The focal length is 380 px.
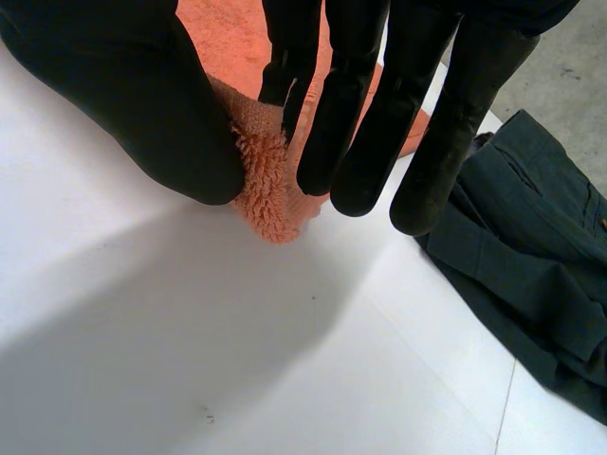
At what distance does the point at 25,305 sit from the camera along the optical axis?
0.12 metres

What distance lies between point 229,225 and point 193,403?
82 mm

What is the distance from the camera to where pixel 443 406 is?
0.20 m

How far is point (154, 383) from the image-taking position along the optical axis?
130 mm

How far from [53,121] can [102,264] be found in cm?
7.5

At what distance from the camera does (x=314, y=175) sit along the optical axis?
13.5cm

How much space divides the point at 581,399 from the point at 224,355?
0.25m

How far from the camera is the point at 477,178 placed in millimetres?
235

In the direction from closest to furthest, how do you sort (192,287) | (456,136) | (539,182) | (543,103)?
(456,136) → (192,287) → (539,182) → (543,103)

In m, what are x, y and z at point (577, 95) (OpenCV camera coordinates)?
(0.410, -0.191, 0.547)

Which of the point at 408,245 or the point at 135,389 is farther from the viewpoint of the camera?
the point at 408,245

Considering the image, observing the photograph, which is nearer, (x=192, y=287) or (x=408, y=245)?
(x=192, y=287)

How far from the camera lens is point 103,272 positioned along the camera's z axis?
141 mm

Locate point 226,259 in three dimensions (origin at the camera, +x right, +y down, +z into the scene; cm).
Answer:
(-3.4, 1.6, 17.3)

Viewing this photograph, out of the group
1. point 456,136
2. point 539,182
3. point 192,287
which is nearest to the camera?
point 456,136

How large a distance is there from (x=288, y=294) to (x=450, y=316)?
0.387ft

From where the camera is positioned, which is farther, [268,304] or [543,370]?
[543,370]

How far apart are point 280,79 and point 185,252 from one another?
8.3 centimetres

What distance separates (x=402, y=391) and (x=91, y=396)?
0.456ft

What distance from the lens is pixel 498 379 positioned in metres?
0.23

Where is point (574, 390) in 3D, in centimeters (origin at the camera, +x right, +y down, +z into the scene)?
(18.0, 10.9, 24.3)

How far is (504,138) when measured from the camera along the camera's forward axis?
286mm

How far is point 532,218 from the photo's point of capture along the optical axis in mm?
231
